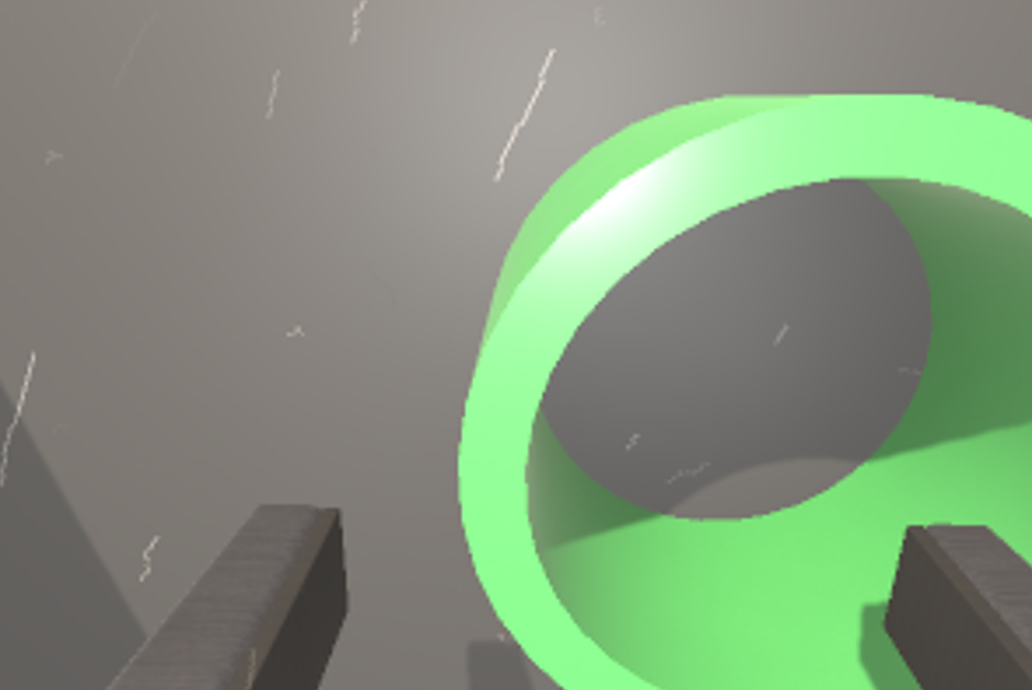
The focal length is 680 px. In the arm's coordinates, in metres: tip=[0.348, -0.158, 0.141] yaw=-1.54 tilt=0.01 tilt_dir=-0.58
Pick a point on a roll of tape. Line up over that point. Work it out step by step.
Roll of tape: at (991, 429)
Going straight down, the gripper lands at: (589, 390)
Offset right in the image: about 0.064 m
Offset up in the image: about 0.004 m
Image right, in the arm's axes = (cos(yaw), sin(yaw)) = (cos(-1.54), sin(-1.54)) = (0.031, -1.000)
Image up, in the arm's axes = (-sin(yaw), cos(yaw)) = (1.000, 0.031)
Move = offset right * image right + offset up * image up = 0.064 * (0.031, -1.000) + 0.004 * (1.000, 0.031) = (0.006, -0.064) m
New position = tip + move = (0.348, -0.158) + (0.006, -0.064) = (0.354, -0.222) m
Distance to move = sqrt(0.006^2 + (-0.064)^2) = 0.064 m
Lined up before the move (within 0.02 m)? 0.064 >= 0.02, so no
